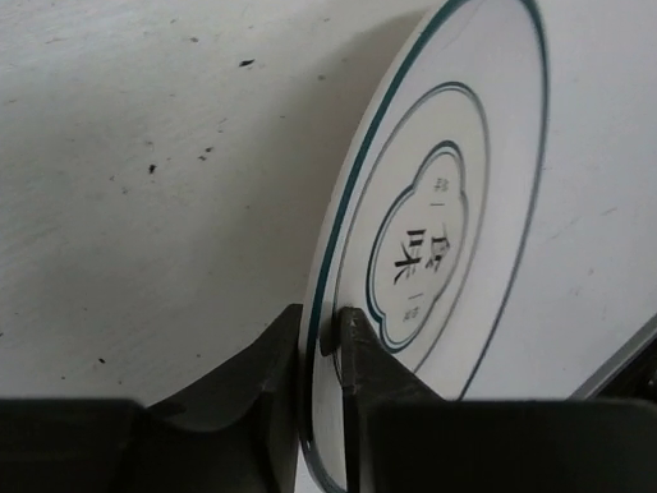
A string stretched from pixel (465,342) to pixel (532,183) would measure eight centimetres.
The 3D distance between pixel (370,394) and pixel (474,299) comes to seventeen centimetres.
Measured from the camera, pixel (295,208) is seventeen centimetres away.
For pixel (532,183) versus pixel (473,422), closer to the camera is pixel (473,422).
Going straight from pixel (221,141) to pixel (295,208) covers four centimetres.
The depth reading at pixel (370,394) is eight centimetres.
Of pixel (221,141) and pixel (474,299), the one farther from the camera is pixel (474,299).
